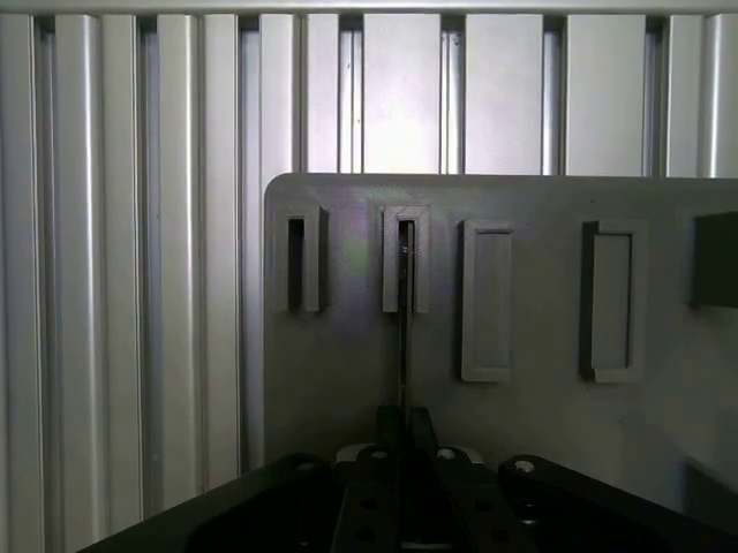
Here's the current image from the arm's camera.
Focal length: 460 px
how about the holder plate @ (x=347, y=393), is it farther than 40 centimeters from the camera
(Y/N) N
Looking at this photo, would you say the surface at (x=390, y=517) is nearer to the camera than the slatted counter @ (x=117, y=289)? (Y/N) Y
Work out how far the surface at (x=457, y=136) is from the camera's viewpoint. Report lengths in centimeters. 17.8 centimeters
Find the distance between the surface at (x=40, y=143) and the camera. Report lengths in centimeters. 17.8 centimeters
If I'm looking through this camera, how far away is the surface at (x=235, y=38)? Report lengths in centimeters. 17.6 centimeters
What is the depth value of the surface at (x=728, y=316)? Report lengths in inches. 6.7 inches
